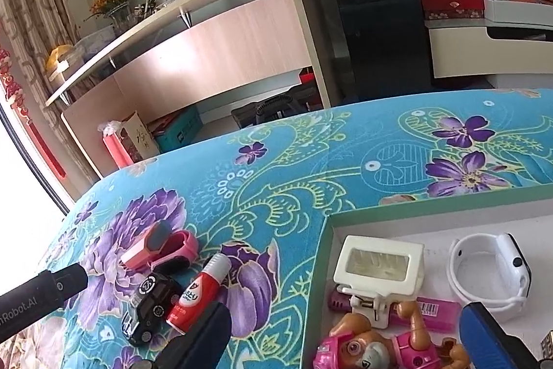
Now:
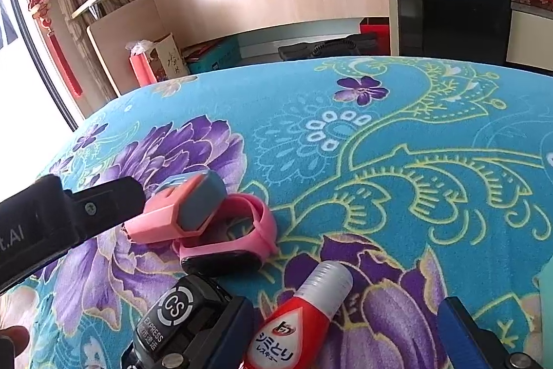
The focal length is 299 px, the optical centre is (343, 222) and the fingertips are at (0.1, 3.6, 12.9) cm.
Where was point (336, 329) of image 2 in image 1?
[224, 288]
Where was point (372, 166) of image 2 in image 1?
[249, 201]
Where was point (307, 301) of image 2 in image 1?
[205, 272]
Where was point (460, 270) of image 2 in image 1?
[288, 247]
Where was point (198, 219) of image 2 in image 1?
[157, 244]
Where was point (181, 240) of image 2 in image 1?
[150, 257]
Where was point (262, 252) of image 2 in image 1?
[188, 256]
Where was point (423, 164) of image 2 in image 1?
[277, 193]
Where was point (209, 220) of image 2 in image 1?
[163, 244]
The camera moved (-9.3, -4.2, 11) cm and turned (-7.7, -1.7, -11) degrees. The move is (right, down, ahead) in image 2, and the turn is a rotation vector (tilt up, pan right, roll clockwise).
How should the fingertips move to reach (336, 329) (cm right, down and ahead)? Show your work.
Same point in image 1: (224, 288)
Lens distortion: too large to triangulate
Depth by eye: about 12.5 cm
Right of the camera: about -0.3 cm
Down from the camera: about 4.7 cm
Offset = (right, down, depth) - fingertips = (-0.3, 4.7, 12.5) - (0.1, 3.6, 12.9) = (-0.4, 1.1, -0.4) cm
Between the fingers? yes
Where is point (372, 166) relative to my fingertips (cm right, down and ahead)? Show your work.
Same point in image 1: (249, 201)
Lens distortion: small
Corrected for the turn = (249, 201) rotated by (7.7, 1.7, 11) degrees = (266, 143)
Disparity in x = 266 - 372 = -106 px
Pixels from centre = 266 - 343 = -77 px
Depth = (focal length * move right - pixels from centre * move ahead) / disparity = (299 * (-9.3) - (-77) * 11) / (-106) = (-2780.7 - (-847)) / (-106) = -1933.7 / (-106) = 18.2 cm
Right of the camera = (x - centre x) * depth / focal length = (372 - 343) * 18.2 / 299 = 1.8 cm
Down from the camera = (y - centre y) * depth / focal length = (166 - 222) * 18.2 / 299 = -3.4 cm
Offset = (right, down, depth) - fingertips = (1.8, -3.4, 18.2) - (0.1, 3.6, 12.9) = (1.7, -7.0, 5.3) cm
Between the fingers? no
